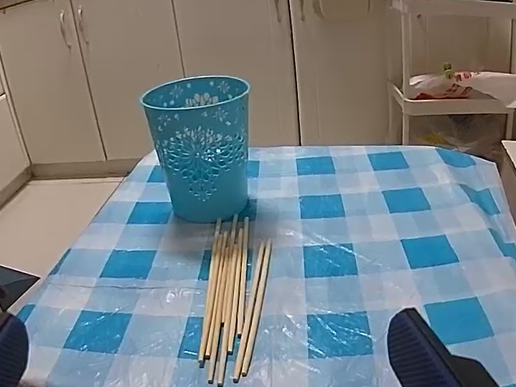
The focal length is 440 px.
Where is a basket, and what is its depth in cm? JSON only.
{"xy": [199, 116], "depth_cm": 48.1}
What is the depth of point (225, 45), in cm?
138.5
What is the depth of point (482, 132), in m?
1.158
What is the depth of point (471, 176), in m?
0.554
